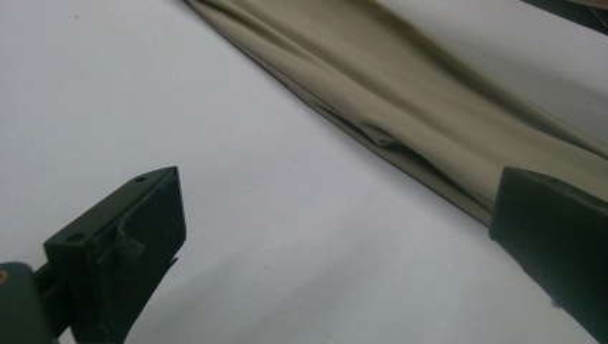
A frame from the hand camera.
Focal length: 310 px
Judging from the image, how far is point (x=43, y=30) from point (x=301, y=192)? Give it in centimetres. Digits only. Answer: 20.1
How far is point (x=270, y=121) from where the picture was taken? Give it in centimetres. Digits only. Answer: 18.4
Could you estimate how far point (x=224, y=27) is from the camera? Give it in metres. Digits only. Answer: 0.241
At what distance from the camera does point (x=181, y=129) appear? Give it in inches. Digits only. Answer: 6.5
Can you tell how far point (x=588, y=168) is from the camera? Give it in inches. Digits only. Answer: 8.5
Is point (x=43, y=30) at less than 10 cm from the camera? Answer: No
